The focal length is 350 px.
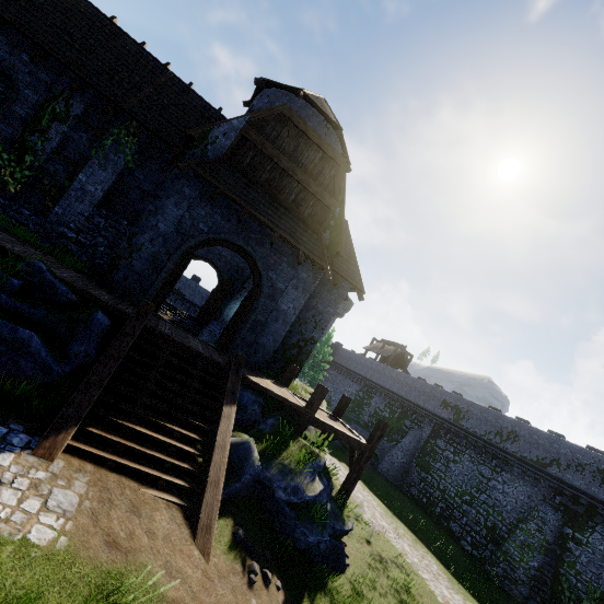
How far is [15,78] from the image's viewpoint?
13054 millimetres

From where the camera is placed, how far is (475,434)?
28441 millimetres

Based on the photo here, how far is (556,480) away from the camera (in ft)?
72.4

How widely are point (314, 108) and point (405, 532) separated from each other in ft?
76.4

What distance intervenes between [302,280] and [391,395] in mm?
30379

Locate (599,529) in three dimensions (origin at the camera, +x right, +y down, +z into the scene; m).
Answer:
(17.64, 13.47, 19.29)

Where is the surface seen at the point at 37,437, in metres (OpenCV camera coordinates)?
(-4.52, 2.33, 6.10)

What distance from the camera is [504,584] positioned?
1981 cm

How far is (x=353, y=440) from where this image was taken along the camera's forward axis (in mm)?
12212

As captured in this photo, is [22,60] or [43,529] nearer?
[43,529]

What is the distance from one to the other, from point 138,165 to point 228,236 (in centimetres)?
530

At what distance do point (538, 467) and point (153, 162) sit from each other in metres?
29.6

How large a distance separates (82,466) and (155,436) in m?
1.49

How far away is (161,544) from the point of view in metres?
5.52

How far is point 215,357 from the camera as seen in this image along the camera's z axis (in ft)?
36.6

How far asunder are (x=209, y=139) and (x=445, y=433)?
30885 mm

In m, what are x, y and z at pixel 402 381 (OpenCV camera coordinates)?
(11.63, 9.21, 39.54)

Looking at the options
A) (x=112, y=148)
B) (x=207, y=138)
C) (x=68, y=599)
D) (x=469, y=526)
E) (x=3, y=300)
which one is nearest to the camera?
(x=68, y=599)

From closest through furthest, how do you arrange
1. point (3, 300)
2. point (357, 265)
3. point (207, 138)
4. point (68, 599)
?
1. point (68, 599)
2. point (3, 300)
3. point (207, 138)
4. point (357, 265)

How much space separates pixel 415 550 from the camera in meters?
17.4

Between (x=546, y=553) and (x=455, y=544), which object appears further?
(x=455, y=544)

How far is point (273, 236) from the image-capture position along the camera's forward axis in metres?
12.6

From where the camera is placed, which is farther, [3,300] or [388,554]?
[388,554]
